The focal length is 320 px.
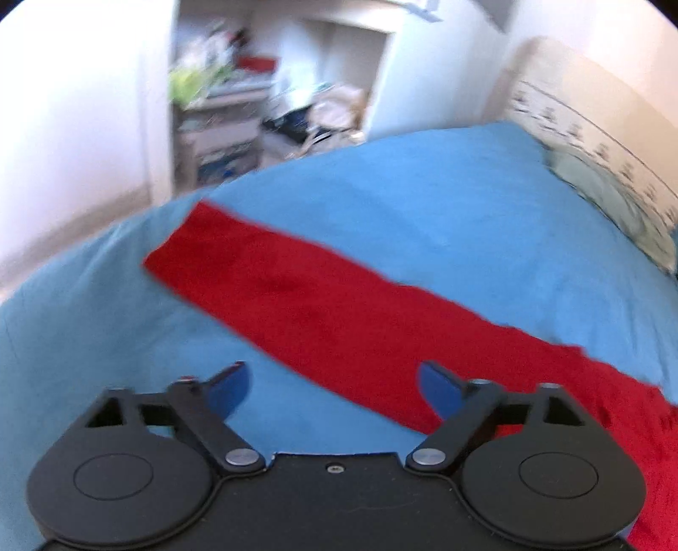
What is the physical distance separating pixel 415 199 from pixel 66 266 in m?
0.373

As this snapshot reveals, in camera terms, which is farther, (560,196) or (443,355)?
(560,196)

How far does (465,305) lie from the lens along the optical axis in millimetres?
270

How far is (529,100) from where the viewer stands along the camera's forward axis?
3.283 feet

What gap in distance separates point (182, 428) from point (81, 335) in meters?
0.153

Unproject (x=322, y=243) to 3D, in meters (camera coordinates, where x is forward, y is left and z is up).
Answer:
(0.270, 0.012, 0.044)

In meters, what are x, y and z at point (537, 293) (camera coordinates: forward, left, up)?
(0.320, -0.236, 0.001)

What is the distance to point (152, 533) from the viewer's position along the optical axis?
3.5 cm

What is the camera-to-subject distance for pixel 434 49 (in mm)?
670

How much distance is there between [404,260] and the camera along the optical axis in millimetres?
286

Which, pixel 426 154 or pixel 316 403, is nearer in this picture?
pixel 316 403

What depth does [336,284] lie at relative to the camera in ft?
0.800

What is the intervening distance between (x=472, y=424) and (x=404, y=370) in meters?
0.139

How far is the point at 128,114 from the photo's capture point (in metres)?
0.607

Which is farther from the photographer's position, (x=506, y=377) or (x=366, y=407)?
(x=506, y=377)

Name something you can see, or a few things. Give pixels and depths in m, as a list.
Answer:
- sleeve (296, 292): 0.232 m

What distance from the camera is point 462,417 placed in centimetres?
7.6
